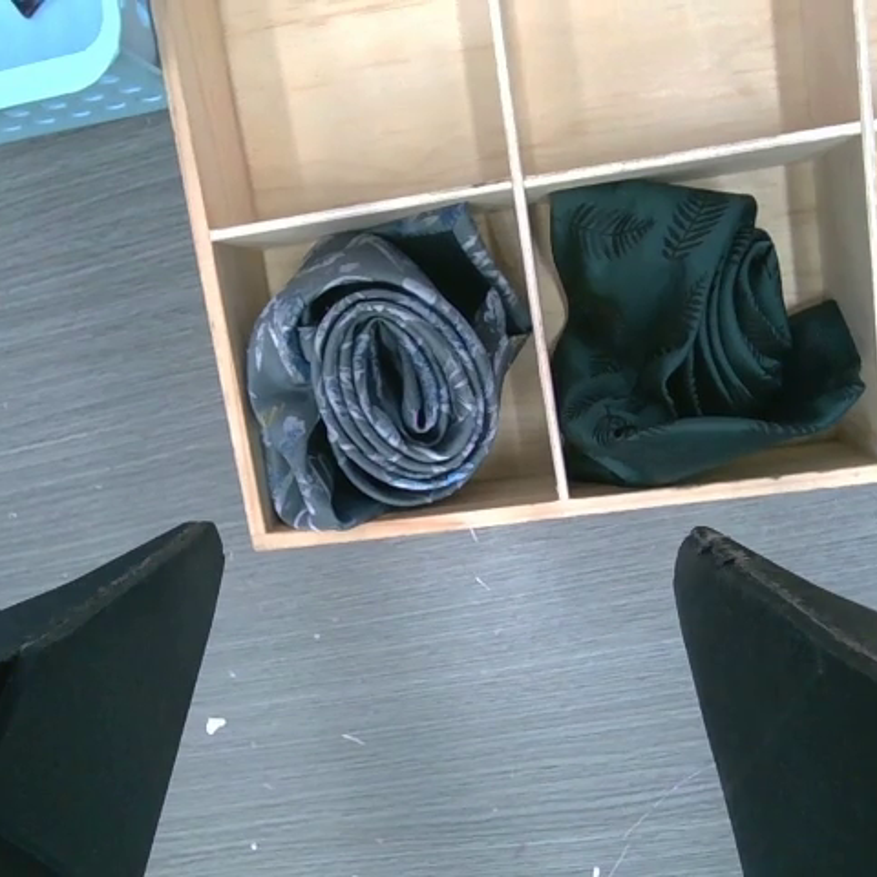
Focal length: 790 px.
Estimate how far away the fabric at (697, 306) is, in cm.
25.5
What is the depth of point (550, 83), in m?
0.293
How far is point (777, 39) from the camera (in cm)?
28.1
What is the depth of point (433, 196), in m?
0.260
